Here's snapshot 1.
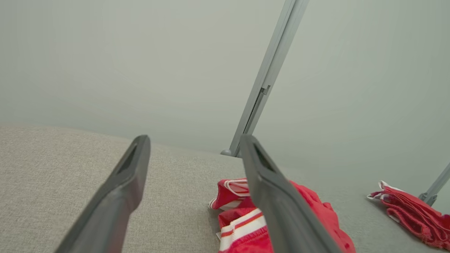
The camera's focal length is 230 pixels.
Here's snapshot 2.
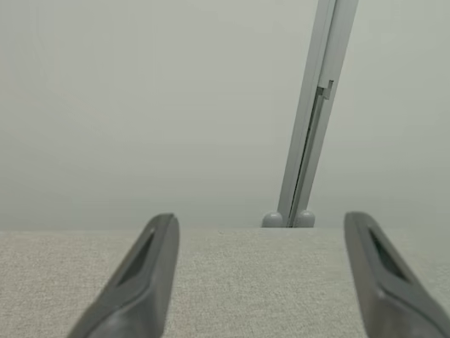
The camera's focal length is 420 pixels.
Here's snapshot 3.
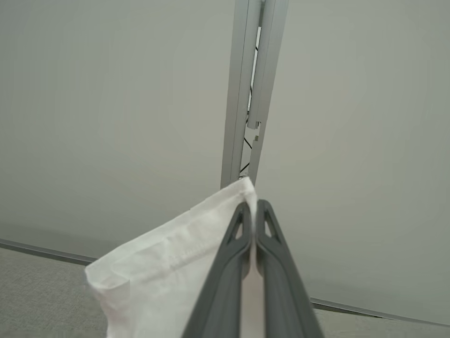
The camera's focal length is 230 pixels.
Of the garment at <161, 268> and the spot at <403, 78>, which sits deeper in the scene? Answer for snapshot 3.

spot at <403, 78>

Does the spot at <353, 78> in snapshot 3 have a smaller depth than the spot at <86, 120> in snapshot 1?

Yes.

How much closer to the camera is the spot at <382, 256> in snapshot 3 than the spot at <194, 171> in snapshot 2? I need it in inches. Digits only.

11.0

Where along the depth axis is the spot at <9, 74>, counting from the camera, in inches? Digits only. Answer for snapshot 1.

22.1

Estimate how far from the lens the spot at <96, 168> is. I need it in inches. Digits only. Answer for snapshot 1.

12.9

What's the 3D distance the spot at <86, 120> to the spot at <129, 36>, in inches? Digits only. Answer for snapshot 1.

11.6

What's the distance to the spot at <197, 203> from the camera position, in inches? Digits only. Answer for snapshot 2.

30.1

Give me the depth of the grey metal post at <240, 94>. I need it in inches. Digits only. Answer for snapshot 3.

15.1

